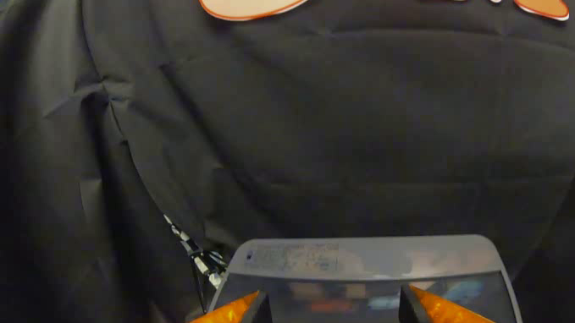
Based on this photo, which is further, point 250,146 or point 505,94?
point 250,146

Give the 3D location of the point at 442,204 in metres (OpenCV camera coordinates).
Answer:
(0.357, 0.109, 0.564)

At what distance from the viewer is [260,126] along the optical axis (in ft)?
1.96

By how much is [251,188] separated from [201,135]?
199mm

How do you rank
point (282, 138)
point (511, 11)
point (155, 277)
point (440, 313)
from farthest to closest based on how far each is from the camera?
point (155, 277) → point (282, 138) → point (511, 11) → point (440, 313)

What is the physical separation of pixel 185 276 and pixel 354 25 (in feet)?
2.82

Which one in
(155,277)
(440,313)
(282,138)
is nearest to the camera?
(440,313)

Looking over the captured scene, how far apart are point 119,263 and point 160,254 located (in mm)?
138

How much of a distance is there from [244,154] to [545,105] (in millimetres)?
687

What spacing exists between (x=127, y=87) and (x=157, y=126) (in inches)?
5.45

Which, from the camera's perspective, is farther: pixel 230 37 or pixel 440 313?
pixel 230 37

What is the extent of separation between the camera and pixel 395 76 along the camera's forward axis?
45.6cm

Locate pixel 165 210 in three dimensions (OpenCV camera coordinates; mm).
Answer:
(-330, 138, 682)

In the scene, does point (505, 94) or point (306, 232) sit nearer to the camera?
point (505, 94)

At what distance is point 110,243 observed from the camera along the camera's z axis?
555 millimetres

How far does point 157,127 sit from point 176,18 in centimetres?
30.0

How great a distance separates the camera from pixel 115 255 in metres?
0.56

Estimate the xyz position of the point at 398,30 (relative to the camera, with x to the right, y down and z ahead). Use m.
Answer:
(0.180, -0.271, 0.407)

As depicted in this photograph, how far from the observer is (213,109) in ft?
1.99

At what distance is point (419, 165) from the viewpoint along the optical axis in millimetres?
534

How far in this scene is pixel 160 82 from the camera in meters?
0.59

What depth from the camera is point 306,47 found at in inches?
18.67

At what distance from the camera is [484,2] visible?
31.8cm
